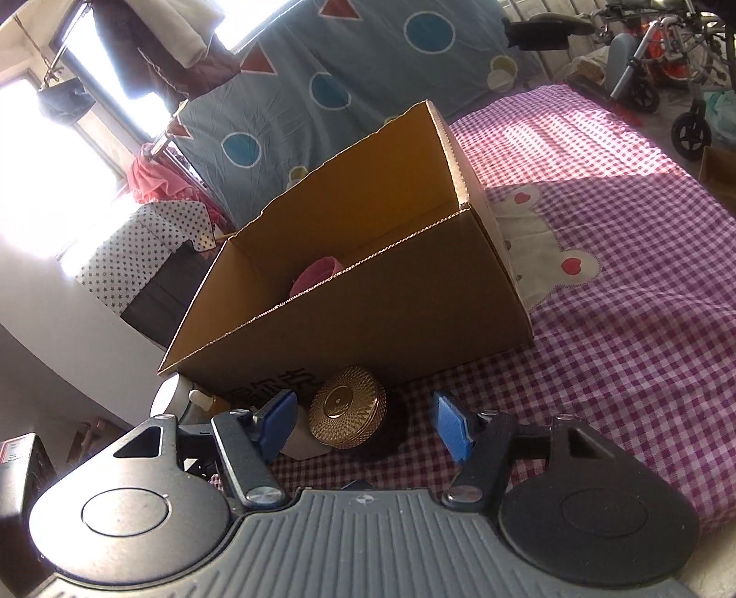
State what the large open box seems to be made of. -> Corrugated cardboard.
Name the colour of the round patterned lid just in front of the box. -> The round patterned lid is gold.
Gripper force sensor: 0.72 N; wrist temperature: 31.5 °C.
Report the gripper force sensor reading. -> 0.72 N.
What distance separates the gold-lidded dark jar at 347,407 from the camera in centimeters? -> 20.3 centimetres
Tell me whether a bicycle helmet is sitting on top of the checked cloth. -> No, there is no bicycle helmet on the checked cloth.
